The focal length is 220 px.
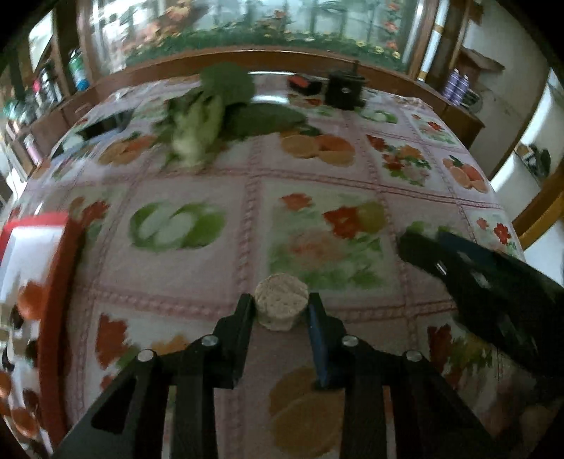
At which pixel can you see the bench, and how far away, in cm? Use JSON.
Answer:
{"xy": [197, 282], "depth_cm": 13.1}

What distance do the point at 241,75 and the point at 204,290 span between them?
26.9cm

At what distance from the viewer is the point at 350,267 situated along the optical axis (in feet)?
0.479

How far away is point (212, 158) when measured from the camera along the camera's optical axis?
0.191 meters

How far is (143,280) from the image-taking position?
0.418 feet

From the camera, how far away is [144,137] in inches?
8.50

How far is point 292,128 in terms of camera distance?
9.10 inches

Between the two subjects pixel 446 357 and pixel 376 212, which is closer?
pixel 446 357

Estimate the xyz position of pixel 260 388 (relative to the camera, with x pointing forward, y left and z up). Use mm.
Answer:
(103, 10, -82)

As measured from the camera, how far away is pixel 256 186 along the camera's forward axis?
177mm

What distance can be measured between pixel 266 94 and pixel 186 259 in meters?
0.294

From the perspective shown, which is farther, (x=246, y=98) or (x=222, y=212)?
(x=246, y=98)

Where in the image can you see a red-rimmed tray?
[56,282]

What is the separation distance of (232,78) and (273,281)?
0.839 feet

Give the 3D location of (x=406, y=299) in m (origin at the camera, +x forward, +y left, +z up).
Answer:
(0.136, -0.094, -0.041)

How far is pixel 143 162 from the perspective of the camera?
0.189 metres

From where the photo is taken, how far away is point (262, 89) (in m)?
0.301

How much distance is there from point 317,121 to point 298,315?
9.67 inches

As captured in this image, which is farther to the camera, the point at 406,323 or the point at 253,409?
the point at 406,323
